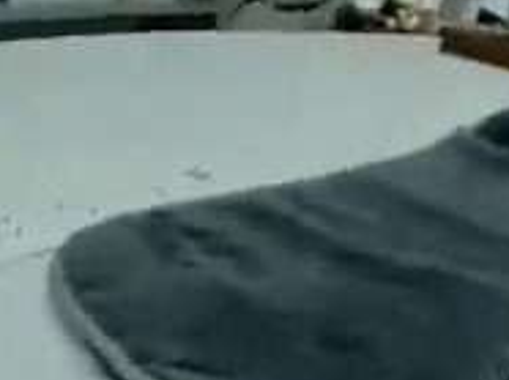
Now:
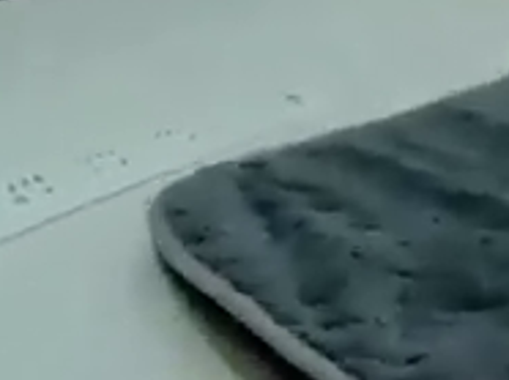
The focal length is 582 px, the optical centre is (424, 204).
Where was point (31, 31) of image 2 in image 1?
out of view
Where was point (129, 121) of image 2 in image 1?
[36, 188]
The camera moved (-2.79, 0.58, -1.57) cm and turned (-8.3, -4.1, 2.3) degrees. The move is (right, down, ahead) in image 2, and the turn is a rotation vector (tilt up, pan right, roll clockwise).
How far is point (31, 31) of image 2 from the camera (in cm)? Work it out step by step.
Same point in image 1: out of view, so can't triangulate
Estimated depth ≈ 44.6 cm
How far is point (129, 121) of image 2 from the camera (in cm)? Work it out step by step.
Same point in image 1: (36, 188)
Lens distortion: too large to triangulate
Estimated depth ≈ 28.6 cm
